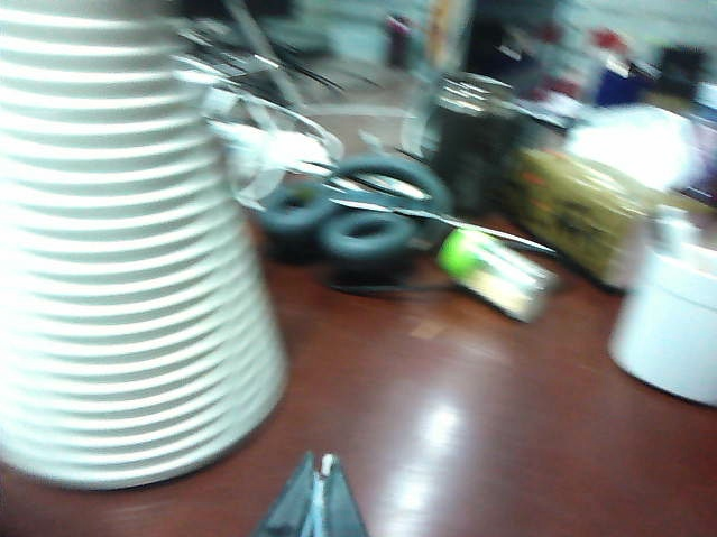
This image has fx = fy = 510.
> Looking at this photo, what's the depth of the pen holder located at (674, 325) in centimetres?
36.8
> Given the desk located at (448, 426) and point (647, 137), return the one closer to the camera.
desk located at (448, 426)
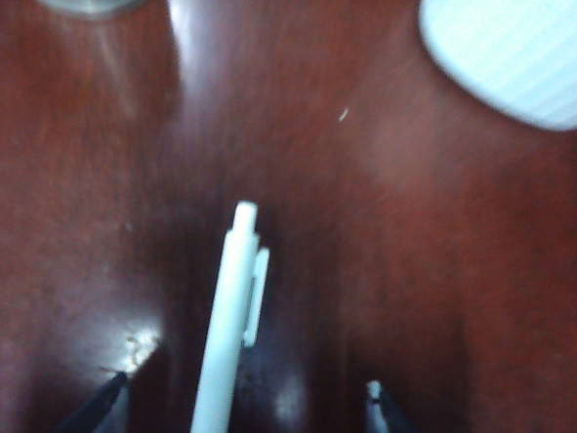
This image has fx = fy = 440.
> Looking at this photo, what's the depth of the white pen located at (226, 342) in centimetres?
11.5
